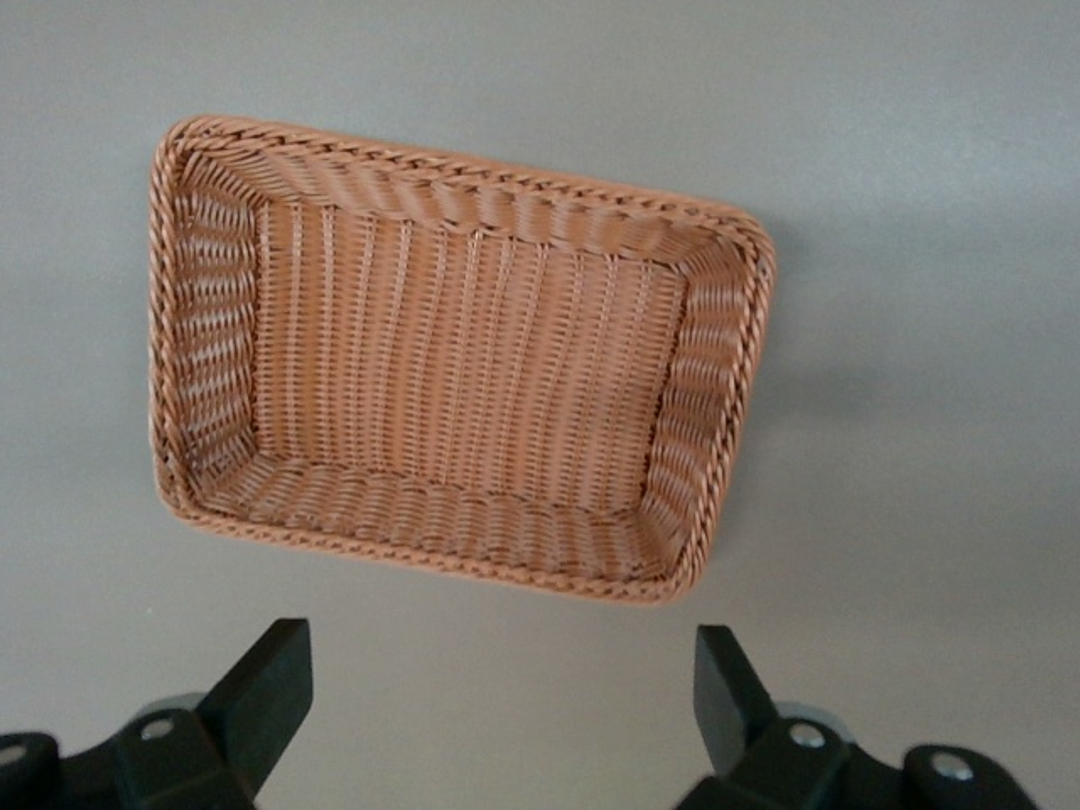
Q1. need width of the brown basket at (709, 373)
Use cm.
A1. approx. 24 cm

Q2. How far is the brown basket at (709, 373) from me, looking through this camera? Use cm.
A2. approx. 40 cm

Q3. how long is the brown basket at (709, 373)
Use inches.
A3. approx. 14 in

